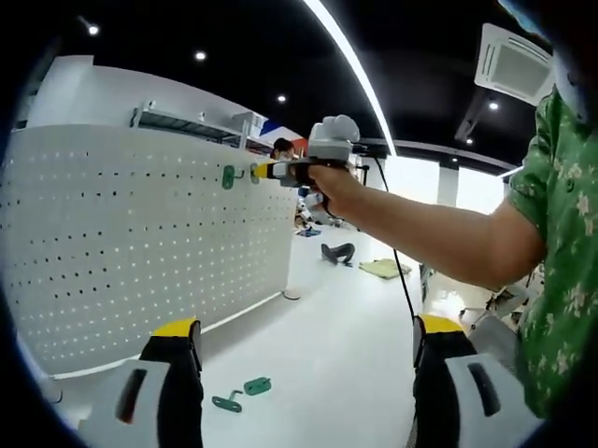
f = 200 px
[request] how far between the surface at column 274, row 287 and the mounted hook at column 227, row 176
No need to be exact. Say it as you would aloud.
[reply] Thirty-four centimetres
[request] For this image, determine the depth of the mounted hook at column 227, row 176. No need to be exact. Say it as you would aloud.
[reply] Thirty-three centimetres
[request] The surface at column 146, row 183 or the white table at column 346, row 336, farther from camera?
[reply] The white table at column 346, row 336
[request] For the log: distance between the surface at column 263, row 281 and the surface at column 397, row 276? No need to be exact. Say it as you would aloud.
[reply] Sixty-three centimetres
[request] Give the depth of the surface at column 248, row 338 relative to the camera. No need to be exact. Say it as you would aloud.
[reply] Thirty-five centimetres
